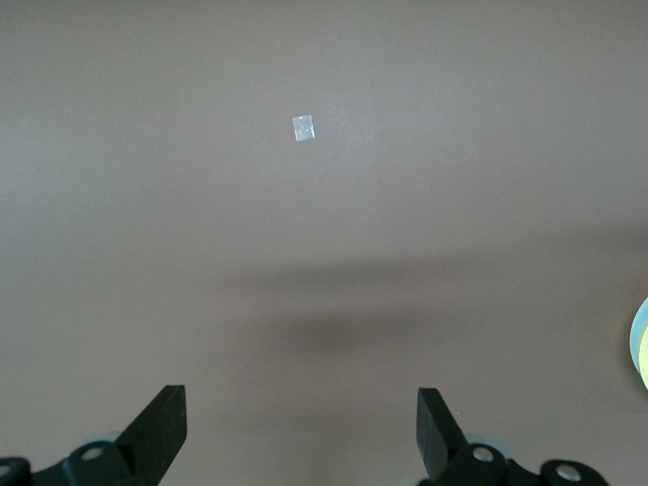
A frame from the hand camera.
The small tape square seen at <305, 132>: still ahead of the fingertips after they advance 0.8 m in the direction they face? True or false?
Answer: false
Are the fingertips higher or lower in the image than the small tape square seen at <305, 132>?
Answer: lower
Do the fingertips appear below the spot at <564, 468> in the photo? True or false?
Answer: false
